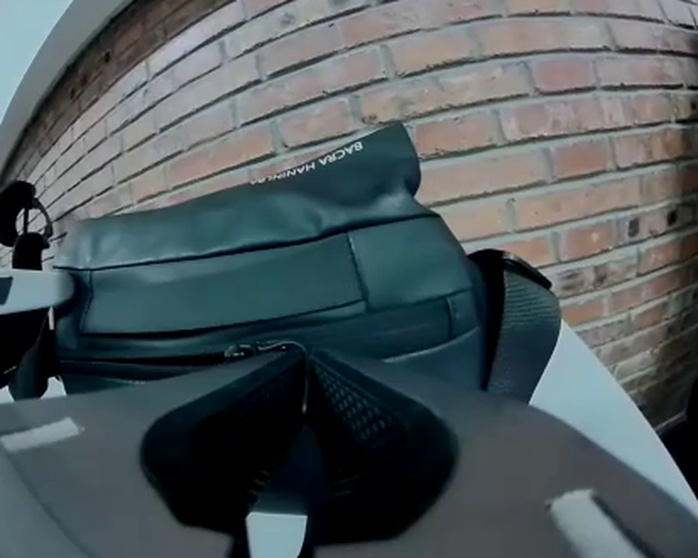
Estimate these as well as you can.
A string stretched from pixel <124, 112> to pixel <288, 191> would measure 55.4 cm.
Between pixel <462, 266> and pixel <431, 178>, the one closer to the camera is pixel <462, 266>.
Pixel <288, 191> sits 13.7 cm from the camera.
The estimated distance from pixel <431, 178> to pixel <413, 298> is 26.0 cm.
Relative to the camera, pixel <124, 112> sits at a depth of 33.5 cm.
